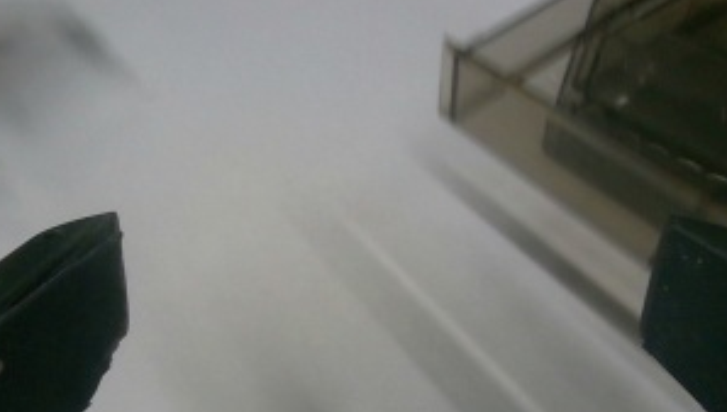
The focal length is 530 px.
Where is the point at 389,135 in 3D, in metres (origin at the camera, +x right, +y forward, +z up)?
(0.013, 0.274, 0.036)

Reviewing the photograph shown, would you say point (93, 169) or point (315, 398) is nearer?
point (315, 398)

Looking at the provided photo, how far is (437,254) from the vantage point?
22.6cm

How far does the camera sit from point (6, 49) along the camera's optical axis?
1.092ft

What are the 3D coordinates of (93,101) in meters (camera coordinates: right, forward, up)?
(-0.156, 0.296, 0.061)

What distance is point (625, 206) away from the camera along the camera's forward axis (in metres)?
0.137

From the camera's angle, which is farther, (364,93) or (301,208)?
(364,93)

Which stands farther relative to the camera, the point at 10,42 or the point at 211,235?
the point at 10,42

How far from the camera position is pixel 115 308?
7.7cm

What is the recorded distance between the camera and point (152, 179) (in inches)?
10.08

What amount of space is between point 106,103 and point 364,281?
0.190m

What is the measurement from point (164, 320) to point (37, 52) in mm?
233

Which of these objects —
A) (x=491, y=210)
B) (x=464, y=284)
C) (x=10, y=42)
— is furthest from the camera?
(x=10, y=42)

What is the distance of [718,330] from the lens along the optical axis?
0.076m

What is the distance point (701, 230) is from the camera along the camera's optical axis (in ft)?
0.267

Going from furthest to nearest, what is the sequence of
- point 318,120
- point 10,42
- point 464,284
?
1. point 10,42
2. point 318,120
3. point 464,284

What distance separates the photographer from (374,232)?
234 mm

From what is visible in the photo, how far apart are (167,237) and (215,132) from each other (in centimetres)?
7.0

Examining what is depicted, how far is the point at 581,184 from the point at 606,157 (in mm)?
14

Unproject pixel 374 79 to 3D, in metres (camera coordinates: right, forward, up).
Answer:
(0.006, 0.305, 0.073)

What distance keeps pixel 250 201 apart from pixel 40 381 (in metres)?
0.186

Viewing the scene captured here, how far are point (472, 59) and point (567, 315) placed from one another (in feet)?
0.361

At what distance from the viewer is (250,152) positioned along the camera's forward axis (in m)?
0.267
